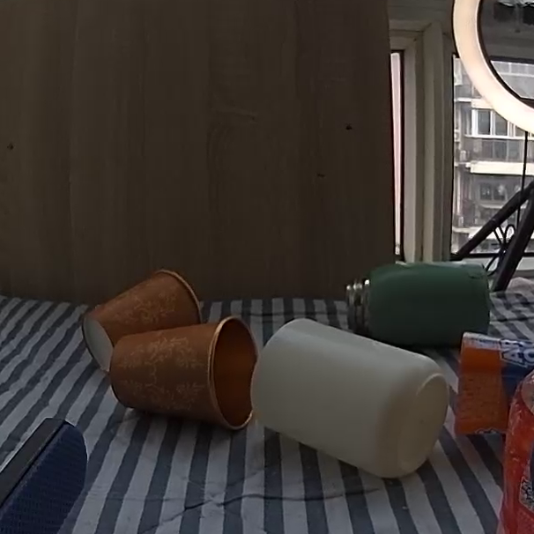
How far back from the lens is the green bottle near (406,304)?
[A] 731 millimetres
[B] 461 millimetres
B
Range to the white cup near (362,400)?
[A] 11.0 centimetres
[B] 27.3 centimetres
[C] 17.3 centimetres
B
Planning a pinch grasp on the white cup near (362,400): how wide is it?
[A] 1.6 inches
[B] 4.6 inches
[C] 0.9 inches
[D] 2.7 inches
D
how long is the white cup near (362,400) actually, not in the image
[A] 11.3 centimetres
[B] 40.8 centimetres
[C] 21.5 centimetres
A
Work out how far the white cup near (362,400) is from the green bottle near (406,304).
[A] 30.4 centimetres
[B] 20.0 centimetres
B
